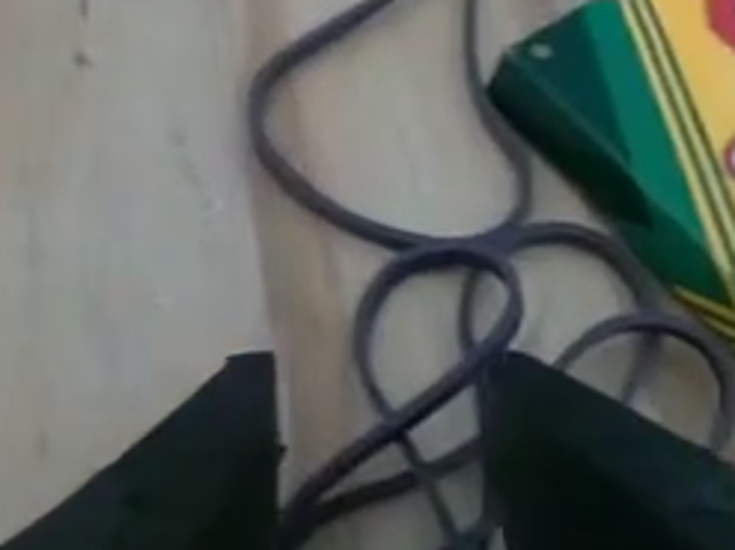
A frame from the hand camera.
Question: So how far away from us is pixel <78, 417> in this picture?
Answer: About 12.1 centimeters

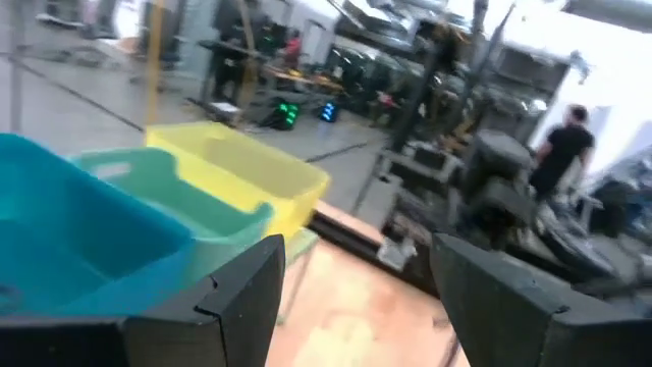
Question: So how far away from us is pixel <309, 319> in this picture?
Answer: About 46.7 centimeters

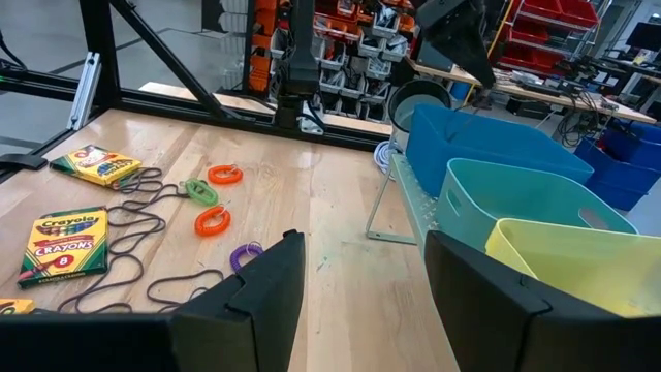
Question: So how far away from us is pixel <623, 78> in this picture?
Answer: About 385.2 centimeters

